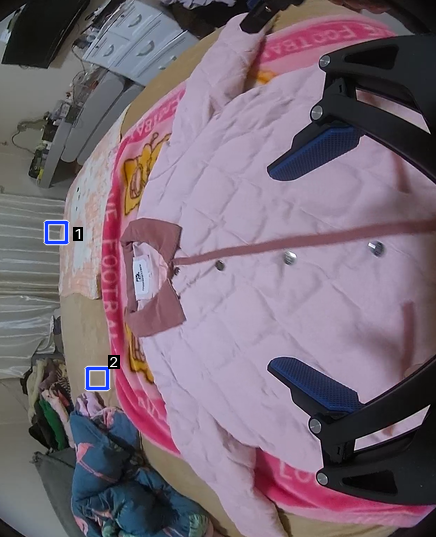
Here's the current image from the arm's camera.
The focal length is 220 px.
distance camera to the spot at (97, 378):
72 cm.
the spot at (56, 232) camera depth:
205 cm.
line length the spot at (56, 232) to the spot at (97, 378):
217 cm.
